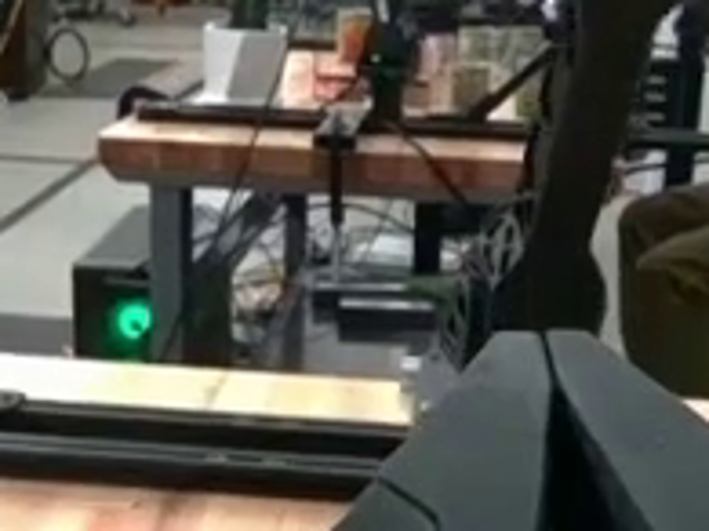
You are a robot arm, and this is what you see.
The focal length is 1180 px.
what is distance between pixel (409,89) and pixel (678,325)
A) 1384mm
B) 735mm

B)

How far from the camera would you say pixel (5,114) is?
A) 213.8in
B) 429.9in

A)

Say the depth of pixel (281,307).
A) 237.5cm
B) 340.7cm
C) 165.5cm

A)

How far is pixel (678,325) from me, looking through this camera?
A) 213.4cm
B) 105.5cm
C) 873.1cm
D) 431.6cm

A)

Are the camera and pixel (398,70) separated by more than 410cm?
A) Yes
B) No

B)

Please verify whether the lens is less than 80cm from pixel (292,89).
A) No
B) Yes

A)

